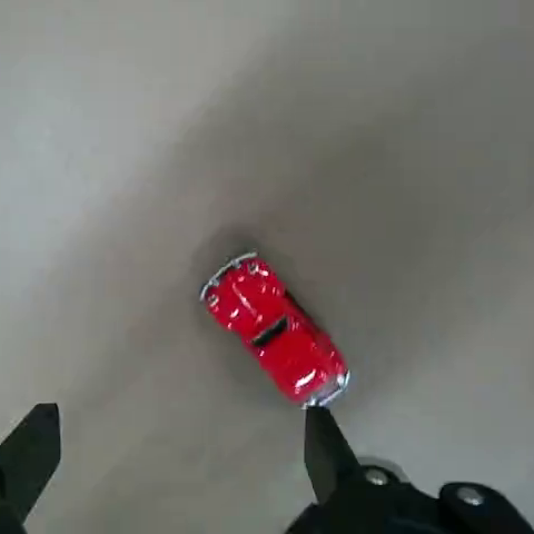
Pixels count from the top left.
> Distance from the end of the fingers to the car at (274, 329), please. Measure in metres. Round it.
0.11 m from the fingertips.
